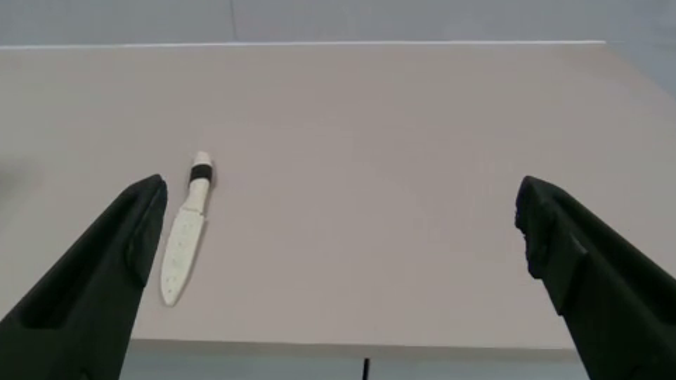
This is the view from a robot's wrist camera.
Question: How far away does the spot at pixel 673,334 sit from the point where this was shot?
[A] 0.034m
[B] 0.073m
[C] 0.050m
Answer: B

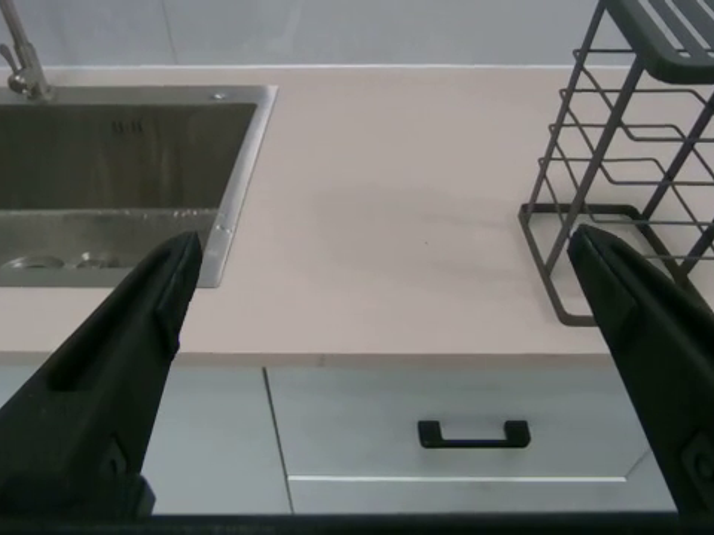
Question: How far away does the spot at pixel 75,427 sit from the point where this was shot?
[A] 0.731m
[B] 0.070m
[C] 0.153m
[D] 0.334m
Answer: B

